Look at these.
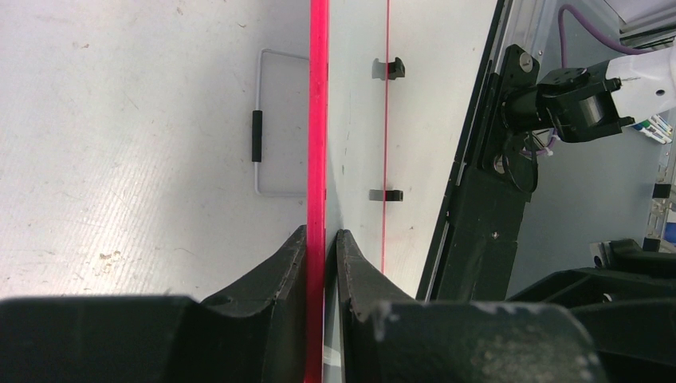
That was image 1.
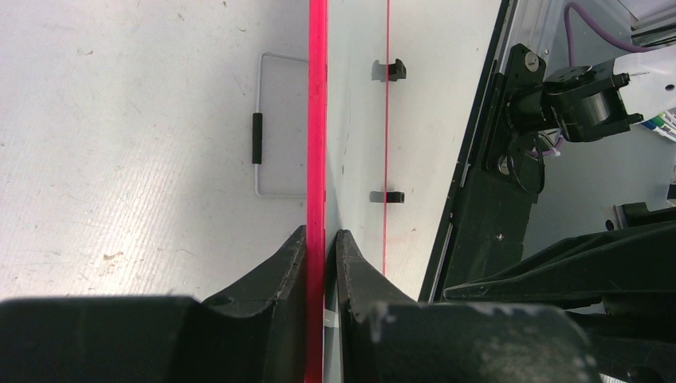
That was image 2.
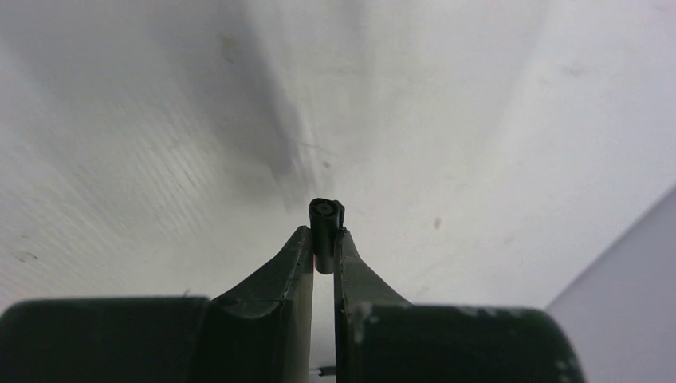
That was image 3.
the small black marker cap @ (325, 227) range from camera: 0.135 m.
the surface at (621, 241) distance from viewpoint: 0.531 m.
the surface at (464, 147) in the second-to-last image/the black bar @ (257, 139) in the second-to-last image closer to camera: The black bar @ (257, 139) in the second-to-last image.
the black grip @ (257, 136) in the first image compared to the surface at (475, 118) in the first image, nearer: The black grip @ (257, 136) in the first image.
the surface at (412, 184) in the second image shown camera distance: 0.445 m.
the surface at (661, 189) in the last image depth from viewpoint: 0.413 m.
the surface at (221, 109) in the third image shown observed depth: 0.125 m.
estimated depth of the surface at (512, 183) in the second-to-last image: 0.511 m.
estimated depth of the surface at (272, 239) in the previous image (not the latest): 0.374 m.
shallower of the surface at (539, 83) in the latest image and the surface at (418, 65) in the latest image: The surface at (418, 65) in the latest image.
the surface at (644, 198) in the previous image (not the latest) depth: 0.663 m.
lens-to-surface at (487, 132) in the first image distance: 0.493 m.
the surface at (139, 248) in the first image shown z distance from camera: 0.317 m.
